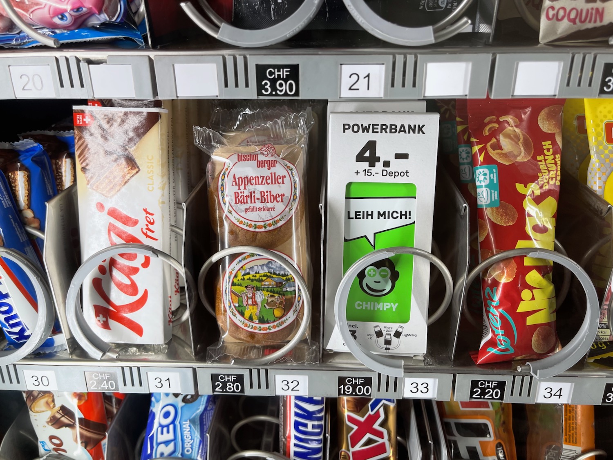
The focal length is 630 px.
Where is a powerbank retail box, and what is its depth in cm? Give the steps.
Location: (381, 222)
Endpoints: (379, 351), (381, 113)
Apparent size = √((381 − 379)² + (351 − 113)²) = 238 px
True size ≈ 13.9 cm
Depth = focal length × true size ÷ apparent size = 630 × 13.9 ÷ 238 = 36.8 cm
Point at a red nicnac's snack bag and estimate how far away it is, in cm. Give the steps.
Location: (516, 221)
Endpoints: (516, 99), (518, 357)
Apparent size = √((518 − 516)² + (357 − 99)²) = 258 px
True size ≈ 15.3 cm
Depth = focal length × true size ÷ apparent size = 630 × 15.3 ÷ 258 = 37.4 cm
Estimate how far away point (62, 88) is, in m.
0.334
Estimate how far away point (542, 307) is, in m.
0.373
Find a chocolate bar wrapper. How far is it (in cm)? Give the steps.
Location: (125, 218)
Endpoints: (117, 108), (132, 343)
Apparent size = √((132 − 117)² + (343 − 108)²) = 235 px
True size ≈ 14.1 cm
Depth = focal length × true size ÷ apparent size = 630 × 14.1 ÷ 235 = 37.8 cm
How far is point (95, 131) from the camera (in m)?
0.371
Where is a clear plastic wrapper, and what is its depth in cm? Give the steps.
Location: (258, 221)
Endpoints: (257, 109), (260, 354)
Apparent size = √((260 − 257)² + (354 − 109)²) = 245 px
True size ≈ 14.5 cm
Depth = focal length × true size ÷ apparent size = 630 × 14.5 ÷ 245 = 37.3 cm
